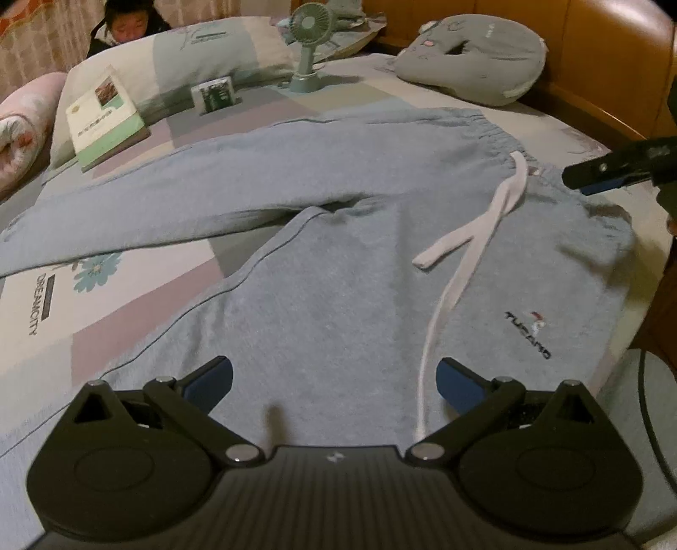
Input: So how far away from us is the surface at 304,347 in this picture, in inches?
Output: approx. 8.1 in
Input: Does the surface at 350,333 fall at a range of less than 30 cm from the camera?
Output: yes
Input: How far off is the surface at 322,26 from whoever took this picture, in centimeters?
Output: approx. 47.0 cm
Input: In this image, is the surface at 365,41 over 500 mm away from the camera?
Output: yes
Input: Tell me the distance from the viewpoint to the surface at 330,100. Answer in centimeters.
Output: approx. 51.9 cm
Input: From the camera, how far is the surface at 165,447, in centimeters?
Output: approx. 5.6 cm
